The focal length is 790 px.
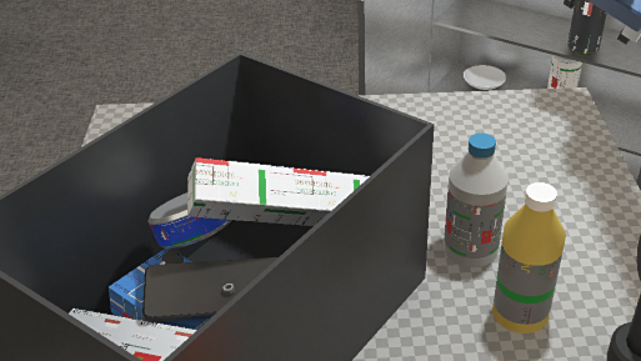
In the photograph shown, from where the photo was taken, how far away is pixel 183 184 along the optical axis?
2.999 feet

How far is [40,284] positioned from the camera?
2.609ft

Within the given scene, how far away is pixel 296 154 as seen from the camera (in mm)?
946

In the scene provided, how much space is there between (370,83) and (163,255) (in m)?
0.807

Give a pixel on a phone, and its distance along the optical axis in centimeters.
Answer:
[195,287], 77.5 centimeters

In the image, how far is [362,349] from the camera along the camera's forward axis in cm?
84.6

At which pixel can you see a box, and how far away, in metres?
[265, 192], 0.784 metres

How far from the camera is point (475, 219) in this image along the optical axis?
2.915 ft

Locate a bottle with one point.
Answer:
(529, 262)

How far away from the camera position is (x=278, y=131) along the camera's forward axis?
94.6cm

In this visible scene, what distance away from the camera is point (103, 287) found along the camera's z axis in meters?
0.868

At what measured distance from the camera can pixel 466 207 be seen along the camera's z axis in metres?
0.883

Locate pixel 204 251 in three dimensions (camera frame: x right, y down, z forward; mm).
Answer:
(-142, 87, 976)

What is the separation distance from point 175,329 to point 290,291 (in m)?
0.130

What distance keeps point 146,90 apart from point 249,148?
5.531 ft

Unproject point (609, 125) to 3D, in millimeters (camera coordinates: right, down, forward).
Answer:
(637, -122, 1701)

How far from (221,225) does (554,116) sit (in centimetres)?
60.3
